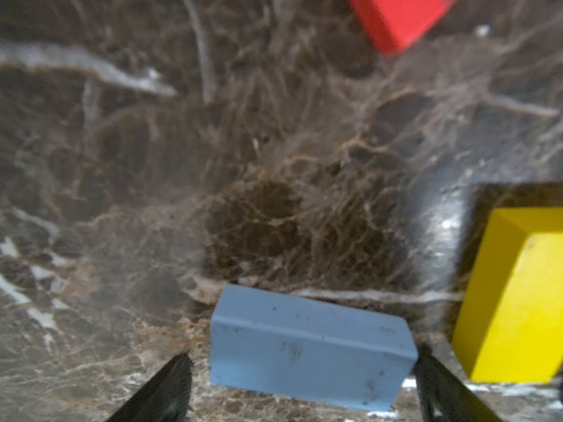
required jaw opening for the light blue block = 3.0 cm
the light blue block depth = 7.3 cm
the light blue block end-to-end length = 5.9 cm
